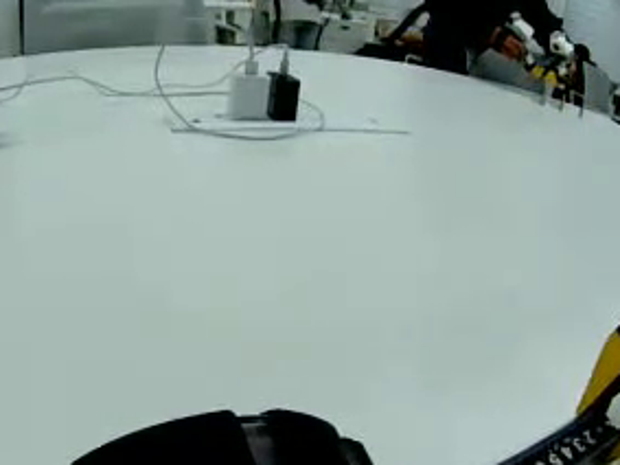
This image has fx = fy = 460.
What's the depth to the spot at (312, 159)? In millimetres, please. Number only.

451

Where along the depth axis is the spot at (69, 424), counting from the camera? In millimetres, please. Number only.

156

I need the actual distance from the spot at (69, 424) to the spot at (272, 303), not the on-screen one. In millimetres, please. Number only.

126

